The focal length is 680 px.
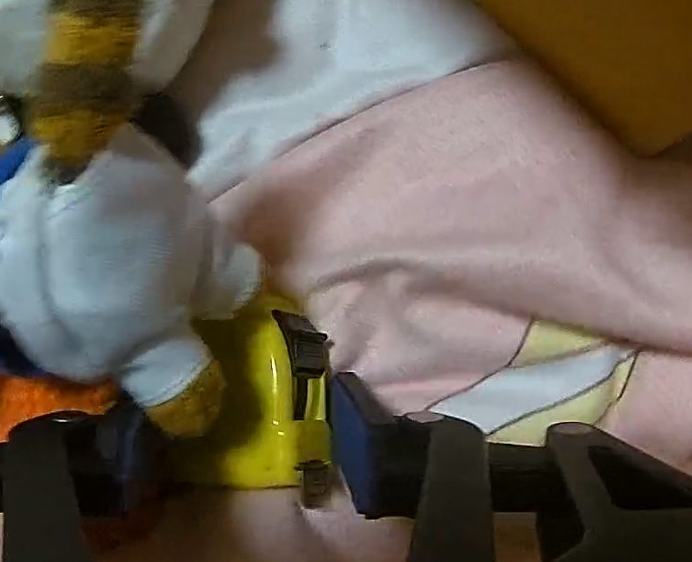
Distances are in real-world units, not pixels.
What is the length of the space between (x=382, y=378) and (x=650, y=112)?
0.081 metres

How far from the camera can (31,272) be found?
0.096 metres

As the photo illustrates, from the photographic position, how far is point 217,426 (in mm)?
134

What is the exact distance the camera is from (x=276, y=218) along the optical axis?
0.499 ft

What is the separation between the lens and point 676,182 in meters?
0.142

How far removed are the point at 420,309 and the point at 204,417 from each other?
5.2cm

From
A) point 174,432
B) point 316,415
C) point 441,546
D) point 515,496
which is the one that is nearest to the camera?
point 441,546

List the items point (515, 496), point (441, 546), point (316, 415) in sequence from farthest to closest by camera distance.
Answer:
1. point (316, 415)
2. point (515, 496)
3. point (441, 546)

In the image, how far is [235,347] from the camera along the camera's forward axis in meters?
0.136

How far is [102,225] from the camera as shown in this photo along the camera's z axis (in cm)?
9.7

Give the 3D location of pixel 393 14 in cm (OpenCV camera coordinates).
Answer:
(1.3, -6.7, 16.4)

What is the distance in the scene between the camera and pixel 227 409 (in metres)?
0.134

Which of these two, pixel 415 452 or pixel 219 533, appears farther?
pixel 219 533

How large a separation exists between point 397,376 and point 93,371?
6.4 centimetres

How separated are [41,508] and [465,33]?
0.142 metres

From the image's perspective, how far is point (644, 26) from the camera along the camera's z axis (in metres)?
0.110

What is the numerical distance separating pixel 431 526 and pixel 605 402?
0.078m

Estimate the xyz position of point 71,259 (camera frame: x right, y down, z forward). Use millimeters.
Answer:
(-41, -3, 96)

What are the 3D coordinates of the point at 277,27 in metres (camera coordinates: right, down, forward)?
(-0.017, -0.065, 0.167)

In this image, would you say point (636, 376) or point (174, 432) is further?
point (636, 376)

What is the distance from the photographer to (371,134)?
0.155 metres

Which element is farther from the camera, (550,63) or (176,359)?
(550,63)
